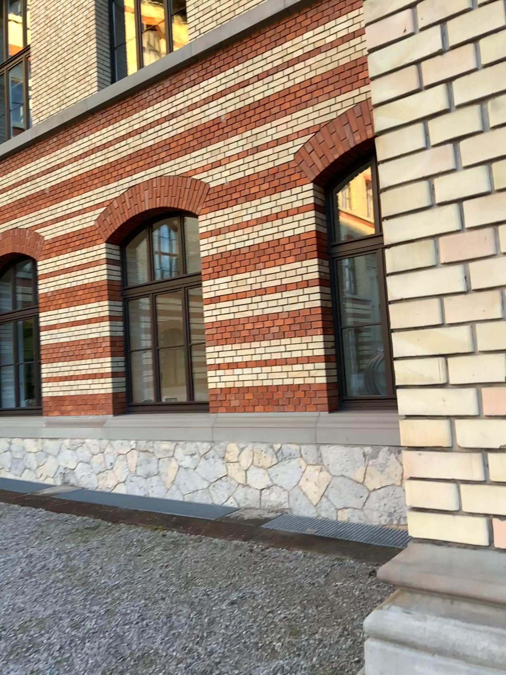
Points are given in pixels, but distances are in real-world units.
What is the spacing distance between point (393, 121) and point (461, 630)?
115 centimetres

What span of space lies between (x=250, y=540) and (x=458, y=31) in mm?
4274

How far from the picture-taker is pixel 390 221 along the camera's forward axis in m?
1.37

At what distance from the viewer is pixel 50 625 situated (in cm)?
343

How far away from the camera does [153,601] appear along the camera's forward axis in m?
3.70

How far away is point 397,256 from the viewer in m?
1.35

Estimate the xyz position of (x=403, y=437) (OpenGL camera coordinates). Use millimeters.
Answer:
(357, -254, -1318)

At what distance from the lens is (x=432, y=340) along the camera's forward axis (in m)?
1.29

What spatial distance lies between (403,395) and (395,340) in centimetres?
13

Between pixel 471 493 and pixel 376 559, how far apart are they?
127 inches

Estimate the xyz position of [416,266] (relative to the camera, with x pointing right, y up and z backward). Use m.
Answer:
(0.39, 0.15, -1.32)

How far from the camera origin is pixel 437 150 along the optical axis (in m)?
1.29

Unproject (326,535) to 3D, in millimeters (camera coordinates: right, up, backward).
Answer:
(596, -1631, -4441)

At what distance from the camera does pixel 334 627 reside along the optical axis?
126 inches

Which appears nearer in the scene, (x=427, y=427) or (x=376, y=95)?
(x=427, y=427)

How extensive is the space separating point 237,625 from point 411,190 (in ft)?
9.52

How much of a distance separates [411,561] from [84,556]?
4033 millimetres

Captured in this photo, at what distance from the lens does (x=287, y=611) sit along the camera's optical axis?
3.43 m

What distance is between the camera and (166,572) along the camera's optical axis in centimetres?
419
